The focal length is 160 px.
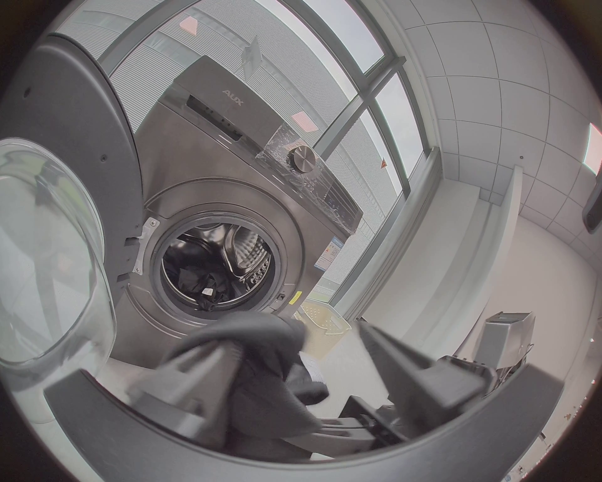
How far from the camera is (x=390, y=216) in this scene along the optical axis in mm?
2073

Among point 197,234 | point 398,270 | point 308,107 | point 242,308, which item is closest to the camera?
point 242,308

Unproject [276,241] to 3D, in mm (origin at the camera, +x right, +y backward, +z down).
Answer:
(-62, -396, 2)

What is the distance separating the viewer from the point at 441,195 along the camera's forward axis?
2.16 metres

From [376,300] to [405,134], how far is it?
94.57 inches

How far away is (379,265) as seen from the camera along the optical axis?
1905mm

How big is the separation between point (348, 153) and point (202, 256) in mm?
1374

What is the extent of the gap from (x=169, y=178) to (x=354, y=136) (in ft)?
4.92

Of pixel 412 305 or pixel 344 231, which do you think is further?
pixel 412 305

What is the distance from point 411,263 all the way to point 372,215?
1.07 metres

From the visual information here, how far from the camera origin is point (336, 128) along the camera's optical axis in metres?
1.07

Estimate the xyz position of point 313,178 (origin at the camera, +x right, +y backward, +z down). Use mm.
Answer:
(28, -366, -144)

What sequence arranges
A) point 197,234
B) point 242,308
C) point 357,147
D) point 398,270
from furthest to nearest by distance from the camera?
1. point 398,270
2. point 357,147
3. point 197,234
4. point 242,308

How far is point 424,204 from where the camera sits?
6.857 feet

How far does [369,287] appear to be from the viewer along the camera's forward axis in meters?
2.00

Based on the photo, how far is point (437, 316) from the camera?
5.733 feet

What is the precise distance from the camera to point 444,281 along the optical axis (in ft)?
6.03

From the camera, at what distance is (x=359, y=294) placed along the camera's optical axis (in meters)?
1.94

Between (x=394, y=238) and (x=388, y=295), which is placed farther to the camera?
(x=388, y=295)

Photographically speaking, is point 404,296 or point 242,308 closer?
point 242,308

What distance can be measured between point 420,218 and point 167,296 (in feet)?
9.50

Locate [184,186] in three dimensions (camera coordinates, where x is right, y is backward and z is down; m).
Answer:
(-0.214, -0.250, -0.098)

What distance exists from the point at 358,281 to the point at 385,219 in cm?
93.8
